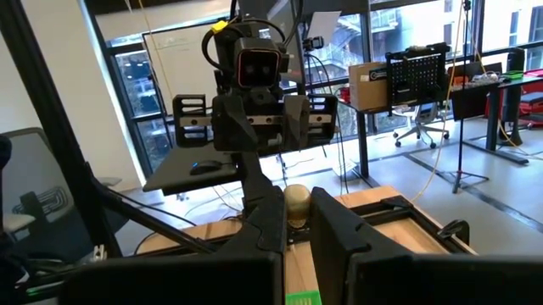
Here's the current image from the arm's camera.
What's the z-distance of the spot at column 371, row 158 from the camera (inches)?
Seen from the camera, the spot at column 371, row 158 lies at a depth of 129.3 inches.

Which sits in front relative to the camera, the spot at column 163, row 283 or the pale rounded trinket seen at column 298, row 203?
Between the spot at column 163, row 283 and the pale rounded trinket seen at column 298, row 203, the one that comes first in depth is the spot at column 163, row 283.

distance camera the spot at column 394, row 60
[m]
Seen from the camera, the spot at column 394, row 60 lies at a depth of 2.067 metres.

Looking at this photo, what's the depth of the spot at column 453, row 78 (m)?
The depth of the spot at column 453, row 78 is 2.237 metres.

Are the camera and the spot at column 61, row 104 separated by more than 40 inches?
No

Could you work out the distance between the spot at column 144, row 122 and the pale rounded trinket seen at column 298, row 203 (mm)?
Going straight from the spot at column 144, row 122 to the pale rounded trinket seen at column 298, row 203 covers 3785 millimetres.

